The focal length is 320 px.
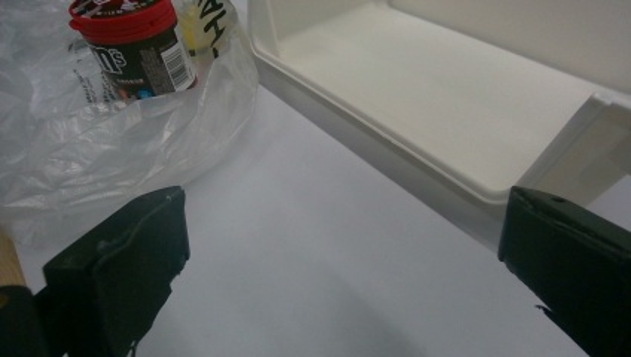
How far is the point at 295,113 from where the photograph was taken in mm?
249

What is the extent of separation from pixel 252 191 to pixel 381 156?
0.087 m

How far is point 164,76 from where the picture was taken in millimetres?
237

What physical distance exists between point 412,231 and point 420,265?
0.067 ft

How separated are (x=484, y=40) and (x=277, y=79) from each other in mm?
208

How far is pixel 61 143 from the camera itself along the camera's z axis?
19.5cm

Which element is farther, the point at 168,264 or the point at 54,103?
the point at 54,103

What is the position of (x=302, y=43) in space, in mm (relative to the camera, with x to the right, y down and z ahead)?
(-12, -131, 316)

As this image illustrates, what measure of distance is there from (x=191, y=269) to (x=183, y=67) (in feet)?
0.523

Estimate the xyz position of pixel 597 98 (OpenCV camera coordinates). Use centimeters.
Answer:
(10.9, -3.1, 12.4)

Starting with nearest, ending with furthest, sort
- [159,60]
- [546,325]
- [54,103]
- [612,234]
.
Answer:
[612,234]
[546,325]
[159,60]
[54,103]

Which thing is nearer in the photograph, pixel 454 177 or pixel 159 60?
pixel 454 177

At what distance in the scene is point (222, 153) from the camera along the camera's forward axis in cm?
20.3

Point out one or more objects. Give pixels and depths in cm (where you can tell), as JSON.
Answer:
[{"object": "white bin", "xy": [447, 89], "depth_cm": 26.7}, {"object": "clear plastic bag", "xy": [97, 142]}, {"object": "red-lidded candy tub", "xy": [131, 48], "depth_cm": 21.5}]

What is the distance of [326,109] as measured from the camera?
0.784 ft

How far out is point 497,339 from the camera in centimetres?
15.0

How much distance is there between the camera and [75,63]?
298 millimetres

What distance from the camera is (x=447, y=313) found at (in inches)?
6.19
